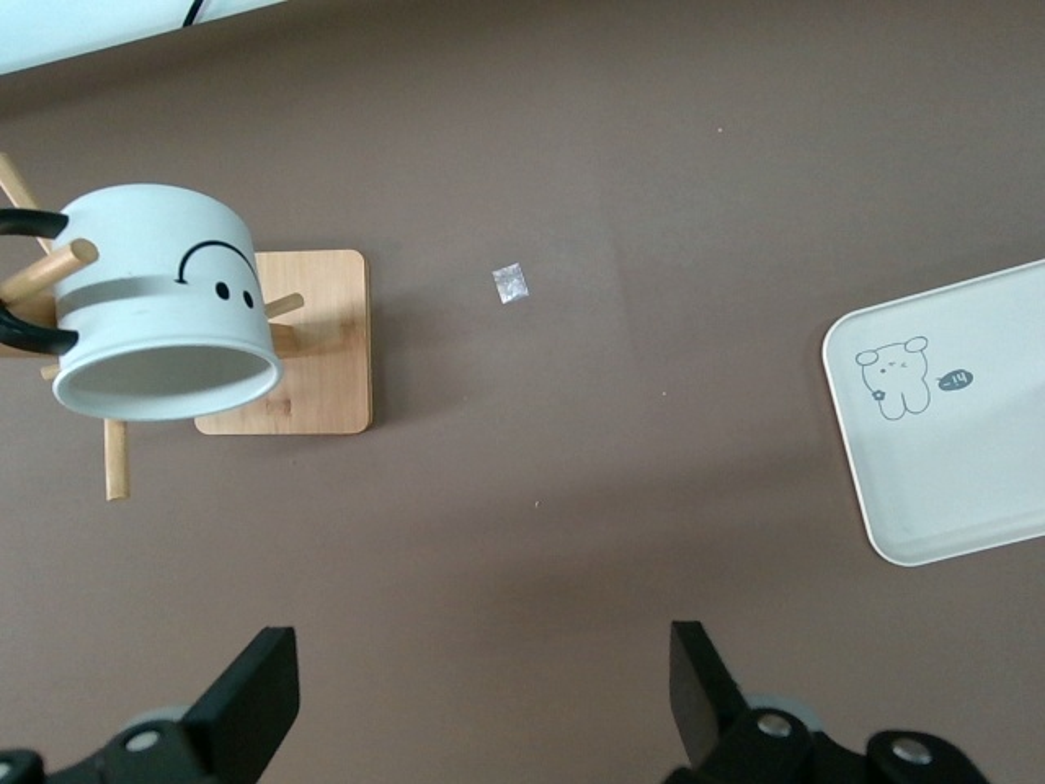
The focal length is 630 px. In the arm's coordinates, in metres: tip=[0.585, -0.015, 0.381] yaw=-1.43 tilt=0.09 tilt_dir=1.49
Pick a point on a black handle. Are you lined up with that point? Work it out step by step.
Black handle: at (35, 338)
Spot straight below the gripper: (555, 439)
Offset right in the picture ≈ -0.192 m
Offset up in the picture ≈ 0.084 m
Picture right, in the arm's axes = (cos(yaw), sin(yaw)) = (cos(-1.43), sin(-1.43)) = (0.140, -0.990)
Picture up, in the arm's axes = (-sin(yaw), cos(yaw)) = (0.990, 0.140)
Move = offset right × picture right + offset up × picture up = -0.192 × (0.140, -0.990) + 0.084 × (0.990, 0.140) = (0.056, 0.202) m
Target = tip + move = (0.585, -0.015) + (0.056, 0.202) = (0.641, 0.187) m
Length of the move = √(0.056² + 0.202²) = 0.210 m
Lined up (within 0.02 m)? 0.210 ≥ 0.02, so no
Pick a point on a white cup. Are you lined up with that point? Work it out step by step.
White cup: at (165, 325)
Spot straight below the gripper: (555, 439)
Offset right in the picture ≈ -0.150 m
Offset up in the picture ≈ 0.089 m
Picture right, in the arm's axes = (cos(yaw), sin(yaw)) = (cos(-1.43), sin(-1.43)) = (0.140, -0.990)
Picture up, in the arm's axes = (-sin(yaw), cos(yaw)) = (0.990, 0.140)
Move = offset right × picture right + offset up × picture up = -0.150 × (0.140, -0.990) + 0.089 × (0.990, 0.140) = (0.067, 0.161) m
Target = tip + move = (0.585, -0.015) + (0.067, 0.161) = (0.652, 0.146) m
Length of the move = √(0.067² + 0.161²) = 0.174 m
Lined up (within 0.02 m)? 0.174 ≥ 0.02, so no
